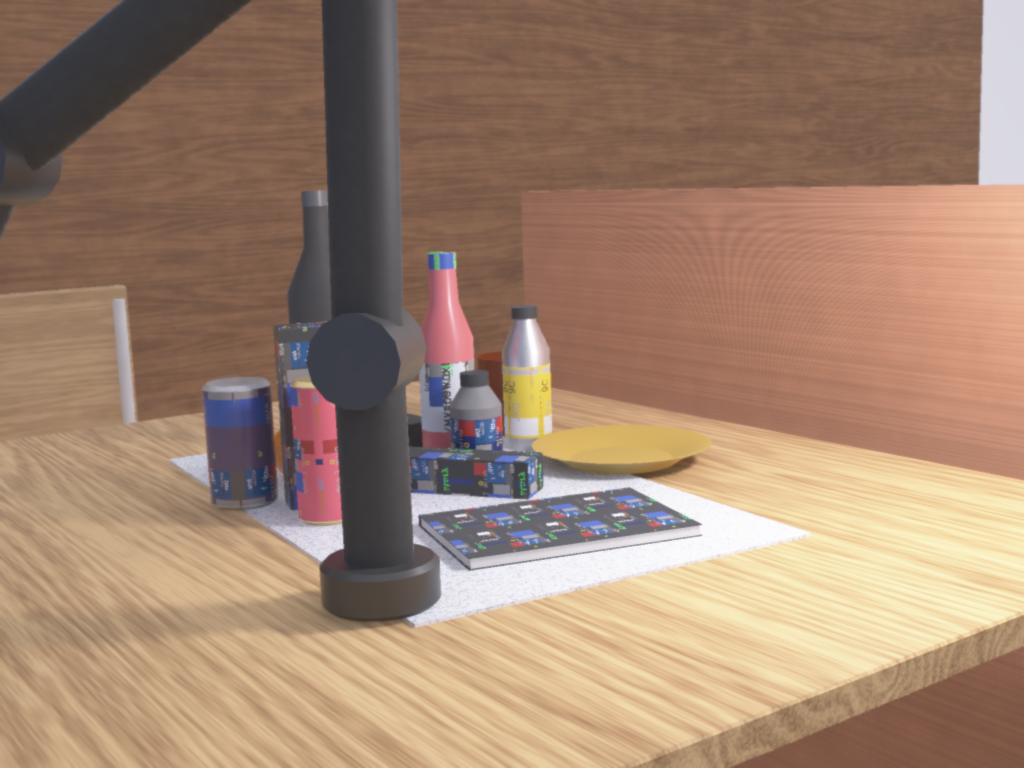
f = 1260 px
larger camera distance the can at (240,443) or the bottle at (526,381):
The bottle.
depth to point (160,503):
4.2 feet.
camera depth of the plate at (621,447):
4.6 feet.
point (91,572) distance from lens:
3.4 feet.
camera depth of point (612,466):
4.2 feet.
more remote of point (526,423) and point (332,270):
Point (526,423).
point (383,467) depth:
3.0 feet.
